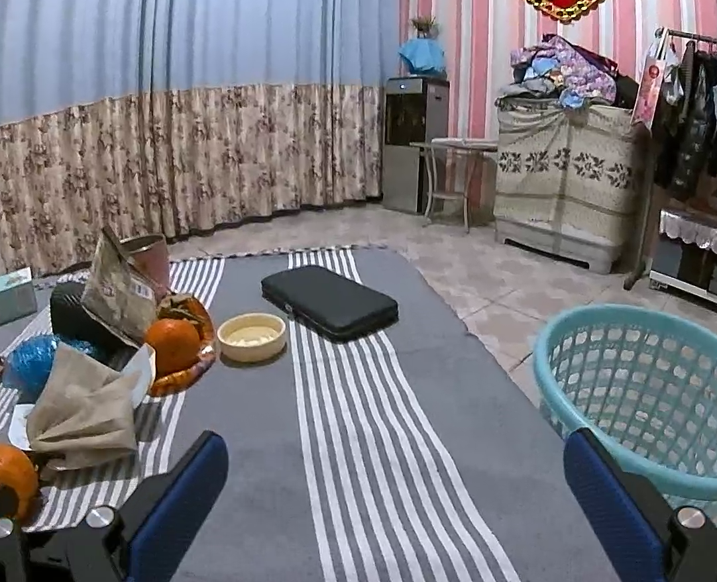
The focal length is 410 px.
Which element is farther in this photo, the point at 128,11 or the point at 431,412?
the point at 128,11

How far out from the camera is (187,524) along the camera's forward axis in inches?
3.11

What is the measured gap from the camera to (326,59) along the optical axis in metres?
2.633

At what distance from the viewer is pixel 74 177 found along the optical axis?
1.869 meters

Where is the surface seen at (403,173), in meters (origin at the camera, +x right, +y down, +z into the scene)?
(0.329, -0.880, 2.964)

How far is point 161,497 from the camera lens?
7.4 cm

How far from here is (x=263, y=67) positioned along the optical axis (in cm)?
240.4

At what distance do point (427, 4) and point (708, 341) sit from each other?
333.5cm

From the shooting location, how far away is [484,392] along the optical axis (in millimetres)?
288

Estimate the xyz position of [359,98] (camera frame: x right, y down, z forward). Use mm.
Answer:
(-15, -1483, 2899)

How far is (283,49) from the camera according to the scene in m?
2.431

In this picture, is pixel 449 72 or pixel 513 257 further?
pixel 449 72

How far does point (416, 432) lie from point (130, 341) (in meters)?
0.246

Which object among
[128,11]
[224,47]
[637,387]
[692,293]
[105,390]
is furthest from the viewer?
[224,47]

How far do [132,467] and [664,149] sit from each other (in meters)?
2.345

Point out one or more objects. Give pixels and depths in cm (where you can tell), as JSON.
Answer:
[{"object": "teal basket", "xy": [658, 394], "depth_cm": 35.8}, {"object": "peel", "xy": [5, 471]}, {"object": "black case", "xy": [330, 302], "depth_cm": 40.3}, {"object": "cream bowl", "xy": [252, 336]}]

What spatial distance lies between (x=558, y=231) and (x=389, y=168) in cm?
149.9

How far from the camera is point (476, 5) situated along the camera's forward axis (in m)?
2.358
